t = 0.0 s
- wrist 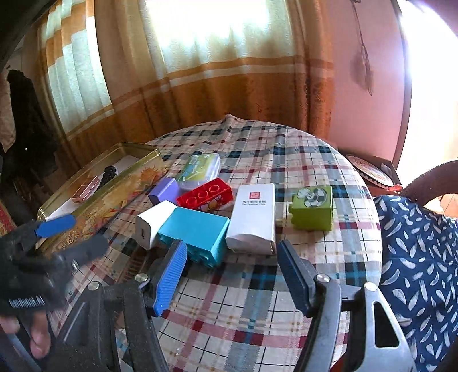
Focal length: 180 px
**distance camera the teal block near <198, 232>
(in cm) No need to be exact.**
15

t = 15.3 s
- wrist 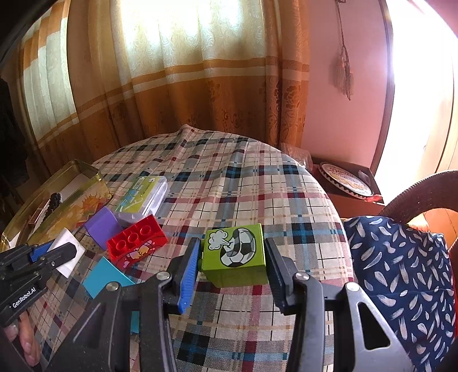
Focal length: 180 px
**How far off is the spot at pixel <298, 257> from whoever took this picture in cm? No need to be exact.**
14

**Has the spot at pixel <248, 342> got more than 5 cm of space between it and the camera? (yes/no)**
Yes.

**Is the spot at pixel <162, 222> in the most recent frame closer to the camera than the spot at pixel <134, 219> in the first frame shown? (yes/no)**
Yes.

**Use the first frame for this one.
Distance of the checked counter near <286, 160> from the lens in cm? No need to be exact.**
27

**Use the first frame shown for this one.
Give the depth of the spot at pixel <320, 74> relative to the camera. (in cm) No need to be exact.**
42

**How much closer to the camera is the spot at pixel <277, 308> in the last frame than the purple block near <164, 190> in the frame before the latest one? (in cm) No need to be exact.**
10

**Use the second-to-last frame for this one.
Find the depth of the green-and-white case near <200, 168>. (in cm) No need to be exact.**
25

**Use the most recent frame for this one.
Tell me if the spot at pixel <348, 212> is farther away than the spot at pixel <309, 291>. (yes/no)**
Yes.

